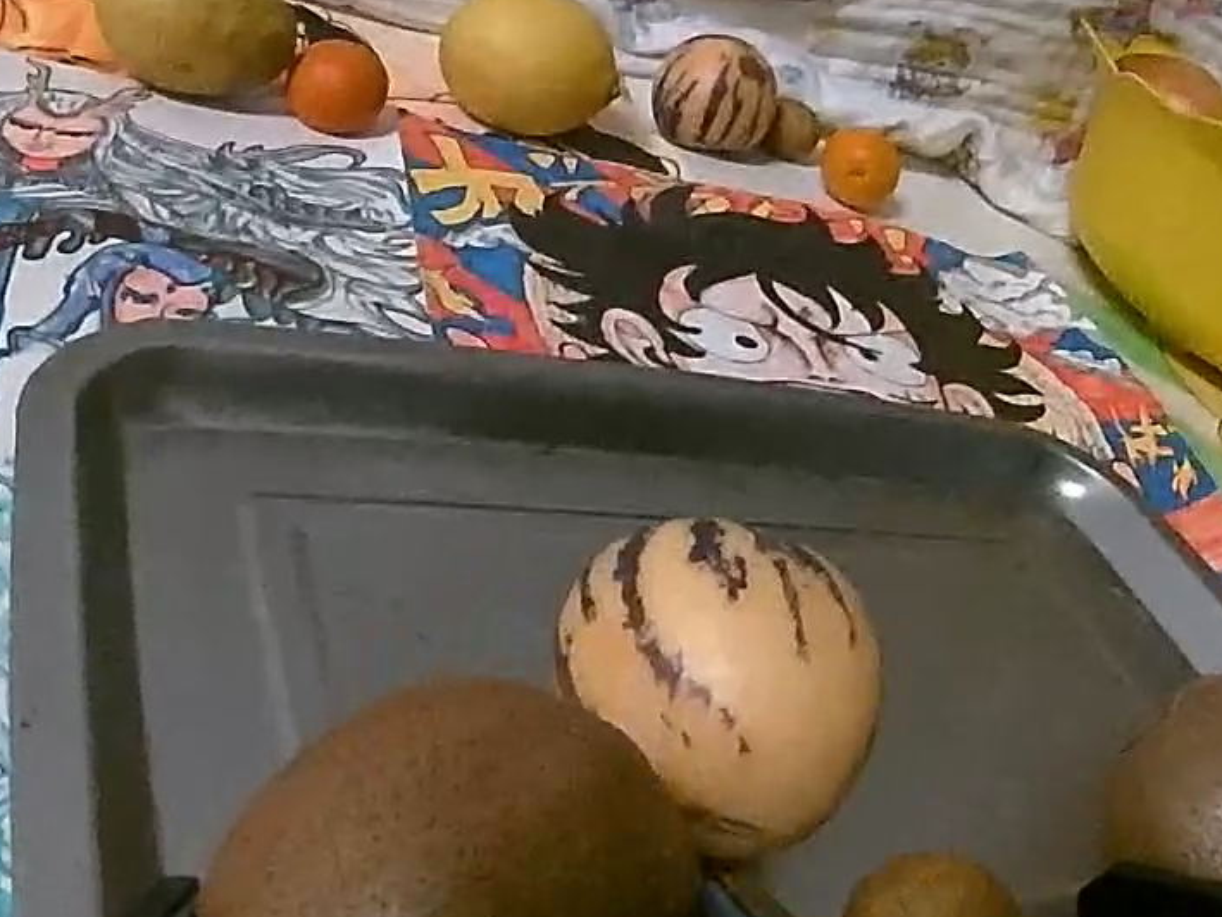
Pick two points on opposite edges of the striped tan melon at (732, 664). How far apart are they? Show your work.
Physical size ≈ 5.4 cm
Opposite edges: (624, 538), (844, 796)
Size in the image = √((844 − 624)² + (796 − 538)²) = 339 px
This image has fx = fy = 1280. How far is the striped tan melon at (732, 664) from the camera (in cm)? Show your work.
Distance from the camera = focal length × physical size ÷ size in the image = 1280 × 5.4 ÷ 339 = 20.4 cm
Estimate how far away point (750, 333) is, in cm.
37.2
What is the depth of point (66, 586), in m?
0.200
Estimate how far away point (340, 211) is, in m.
0.357
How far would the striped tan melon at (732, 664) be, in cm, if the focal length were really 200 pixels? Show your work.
Distance from the camera = focal length × physical size ÷ size in the image = 200 × 5.4 ÷ 339 = 3.2 cm
